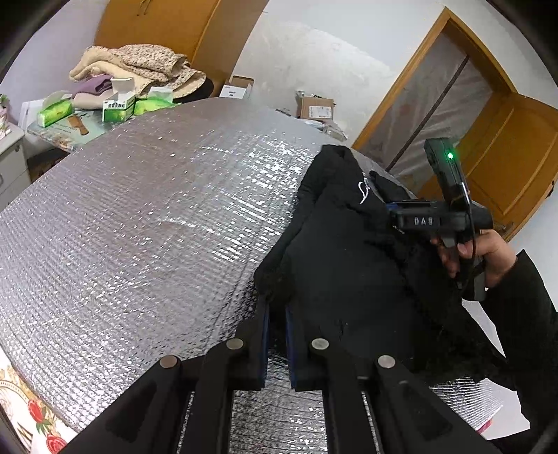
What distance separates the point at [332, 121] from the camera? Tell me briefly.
It's 113.8 centimeters away.
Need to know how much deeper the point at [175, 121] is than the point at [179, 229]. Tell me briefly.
Approximately 13.1 centimeters.
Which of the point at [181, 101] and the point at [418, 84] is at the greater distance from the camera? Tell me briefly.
The more distant is the point at [418, 84].
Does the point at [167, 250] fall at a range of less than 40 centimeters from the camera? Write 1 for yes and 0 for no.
1
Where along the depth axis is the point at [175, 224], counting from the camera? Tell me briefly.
Roughly 16.3 centimeters.
